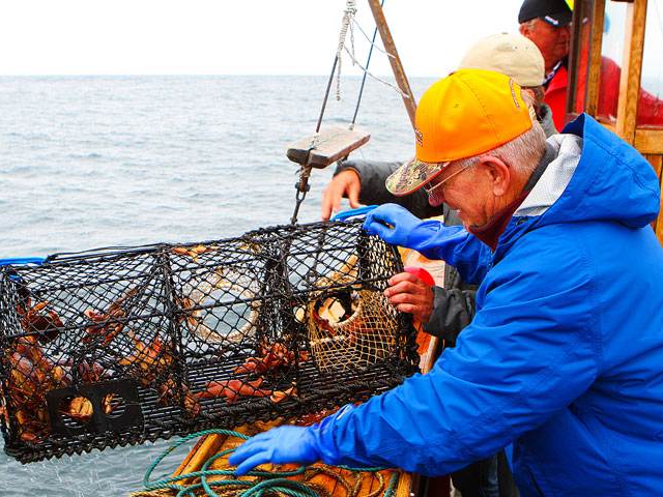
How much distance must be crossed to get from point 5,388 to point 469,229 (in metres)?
1.54

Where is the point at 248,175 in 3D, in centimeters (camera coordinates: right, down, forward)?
(-271, -237, 1875)

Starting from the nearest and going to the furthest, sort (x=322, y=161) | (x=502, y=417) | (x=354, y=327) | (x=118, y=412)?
(x=502, y=417), (x=118, y=412), (x=354, y=327), (x=322, y=161)

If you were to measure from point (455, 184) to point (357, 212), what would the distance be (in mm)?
948

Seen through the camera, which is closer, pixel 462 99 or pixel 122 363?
pixel 462 99

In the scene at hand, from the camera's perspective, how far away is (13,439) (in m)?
1.92

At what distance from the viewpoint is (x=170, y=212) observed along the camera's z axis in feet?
44.1

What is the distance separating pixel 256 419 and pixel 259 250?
701 millimetres

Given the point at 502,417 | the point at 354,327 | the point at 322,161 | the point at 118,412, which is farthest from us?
the point at 322,161

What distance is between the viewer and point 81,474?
15.5ft

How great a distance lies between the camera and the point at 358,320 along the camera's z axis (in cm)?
248

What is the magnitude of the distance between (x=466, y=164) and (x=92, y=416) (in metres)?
1.46

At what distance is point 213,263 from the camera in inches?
94.6

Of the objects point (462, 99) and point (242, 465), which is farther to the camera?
point (242, 465)

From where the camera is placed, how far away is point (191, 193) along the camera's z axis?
621 inches

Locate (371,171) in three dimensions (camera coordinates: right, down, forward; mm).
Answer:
(204, -396, 2975)

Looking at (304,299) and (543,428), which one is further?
(304,299)

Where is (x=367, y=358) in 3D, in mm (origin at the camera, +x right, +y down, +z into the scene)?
(145, 448, 2351)

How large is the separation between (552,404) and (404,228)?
42.4 inches

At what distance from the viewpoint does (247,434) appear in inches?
94.0

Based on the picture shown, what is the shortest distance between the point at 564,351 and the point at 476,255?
3.08 feet

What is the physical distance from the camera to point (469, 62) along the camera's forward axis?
2.47 m

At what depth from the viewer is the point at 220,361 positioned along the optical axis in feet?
8.12
